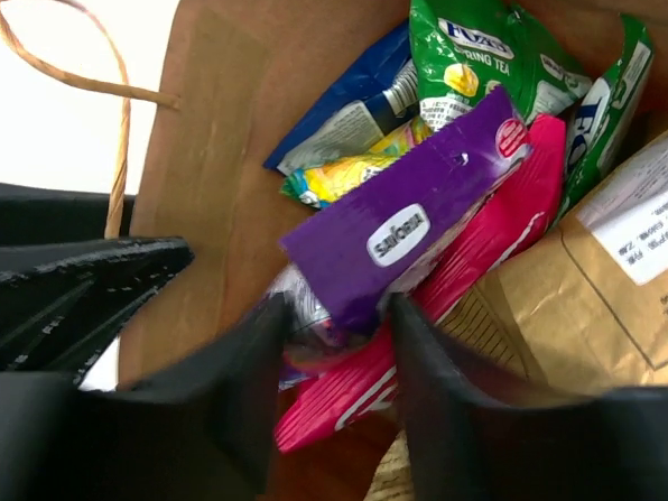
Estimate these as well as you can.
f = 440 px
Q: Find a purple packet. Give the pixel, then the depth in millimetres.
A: (x=411, y=216), 127 mm
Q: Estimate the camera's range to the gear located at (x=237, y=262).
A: I don't see any gear in this image.
